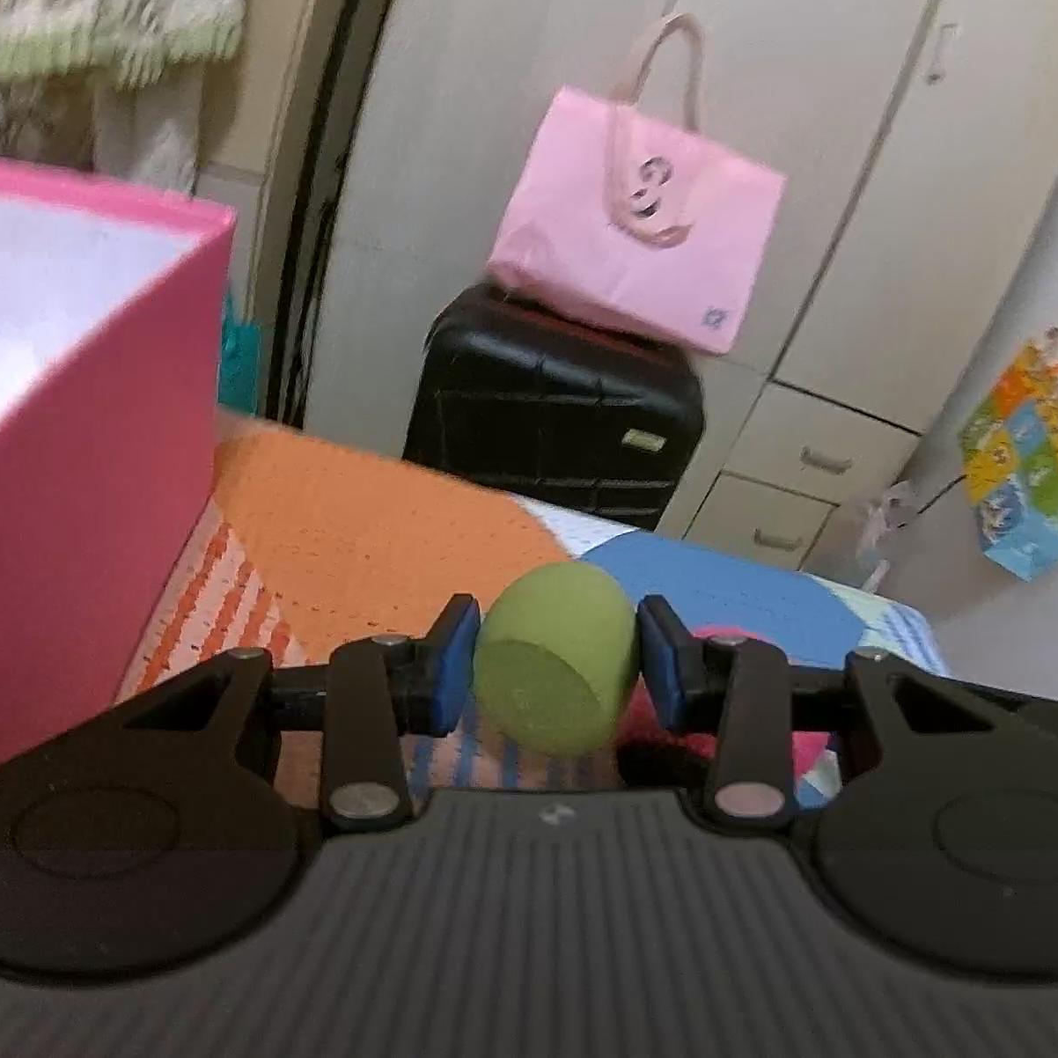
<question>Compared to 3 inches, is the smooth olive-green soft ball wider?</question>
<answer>no</answer>
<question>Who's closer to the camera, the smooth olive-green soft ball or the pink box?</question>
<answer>the smooth olive-green soft ball</answer>
